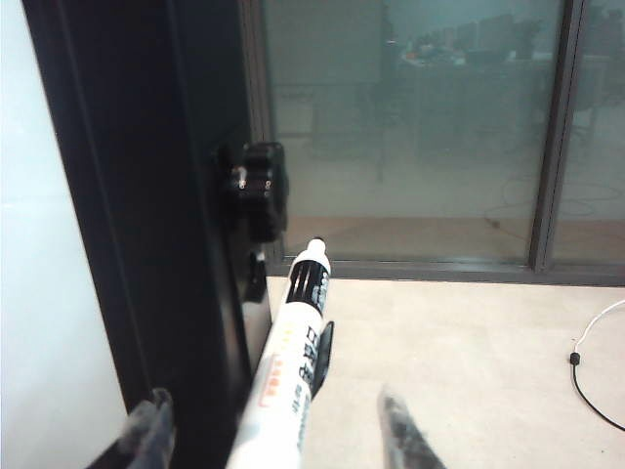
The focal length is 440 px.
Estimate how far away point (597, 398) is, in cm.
124.3
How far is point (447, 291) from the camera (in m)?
1.78
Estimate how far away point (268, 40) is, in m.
1.56
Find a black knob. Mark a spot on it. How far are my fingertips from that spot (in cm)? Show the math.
Where the fingertips would meet: pixel (276, 406), depth: about 9.6 cm
Black knob: pixel (259, 181), depth: about 8.6 cm
Ahead = object depth - fingertip depth = 8.6 - 9.6 = -1.0 cm
Right of the fingertips: about -0.2 cm
Down from the fingertips: about -4.7 cm
Distance = sqrt(ahead^2 + right^2 + down^2) = sqrt((-1.0)^2 + (-0.2)^2 + (-4.7)^2) = 4.8 cm
